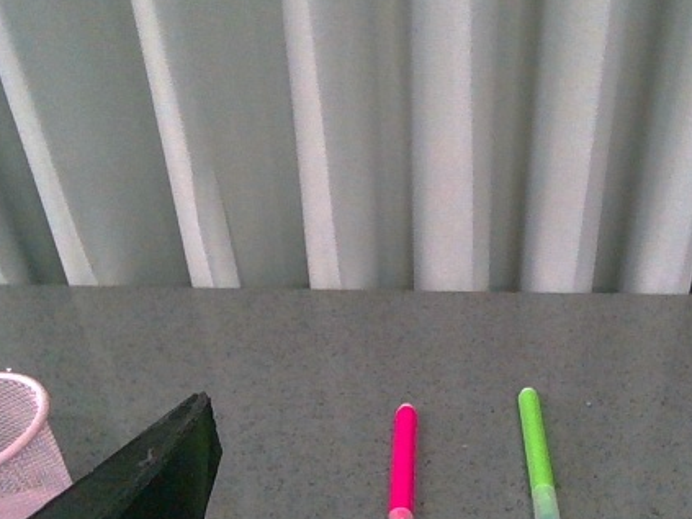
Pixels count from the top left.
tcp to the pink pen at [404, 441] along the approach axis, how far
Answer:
258 mm
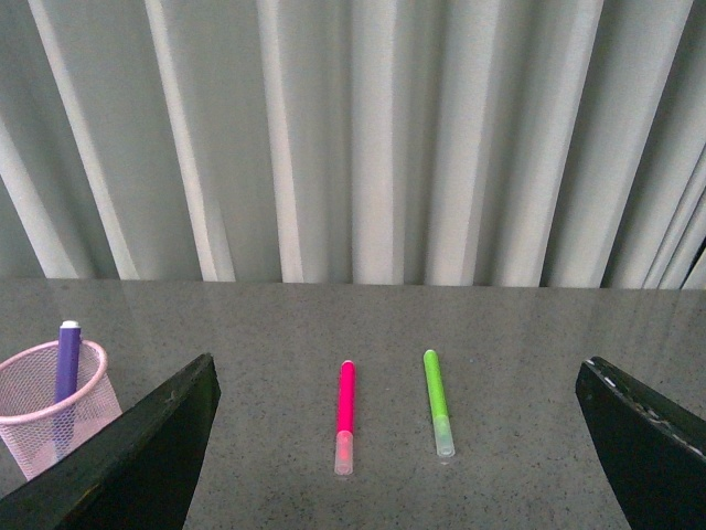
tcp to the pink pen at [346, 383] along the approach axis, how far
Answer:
260 mm
